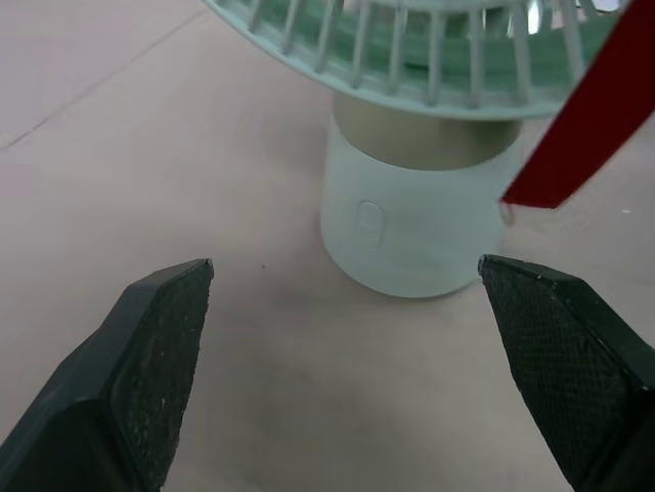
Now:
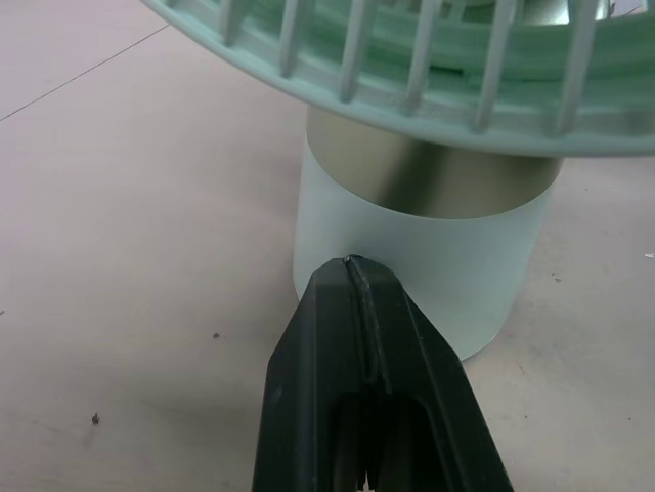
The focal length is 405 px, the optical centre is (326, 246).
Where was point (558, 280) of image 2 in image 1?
[545, 232]
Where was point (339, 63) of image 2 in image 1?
[349, 61]
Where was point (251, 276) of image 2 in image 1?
[289, 224]
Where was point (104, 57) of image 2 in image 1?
[158, 41]
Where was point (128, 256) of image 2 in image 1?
[192, 209]
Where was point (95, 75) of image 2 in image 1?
[152, 58]
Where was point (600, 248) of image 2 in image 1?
[587, 207]
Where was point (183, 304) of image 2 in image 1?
[237, 245]
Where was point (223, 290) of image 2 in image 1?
[267, 235]
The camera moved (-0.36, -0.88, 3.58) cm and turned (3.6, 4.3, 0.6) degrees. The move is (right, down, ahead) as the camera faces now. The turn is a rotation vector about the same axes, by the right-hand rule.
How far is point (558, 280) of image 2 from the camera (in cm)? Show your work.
Match in image 1: (545, 232)
Lens distortion: small
With the camera's turn undone = (545, 232) rotated by (-3.6, -4.3, -0.6) degrees = (507, 255)
Parallax in x = 507 - 558 = -51 px
Pixels from centre = 507 - 326 = 181 px
Depth = (focal length · move right - pixels from centre · move ahead) / parallax = (405 · (-0.36) - 181 · 3.58) / (-51) = (-145.8 - 647.98) / (-51) = -793.78 / (-51) = 15.6 cm
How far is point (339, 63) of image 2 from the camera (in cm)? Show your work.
Match in image 1: (349, 61)
Lens distortion: small
With the camera's turn undone = (349, 61) rotated by (-3.6, -4.3, -0.6) degrees = (317, 91)
Parallax in y = 91 - 63 = 28 px
Pixels from centre = 91 - 246 = -155 px
Depth = (focal length · move down - pixels from centre · move ahead) / parallax = (405 · (-0.88) - (-155) · 3.58) / 28 = (-356.4 - (-554.9)) / 28 = 198.5 / 28 = 7.1 cm
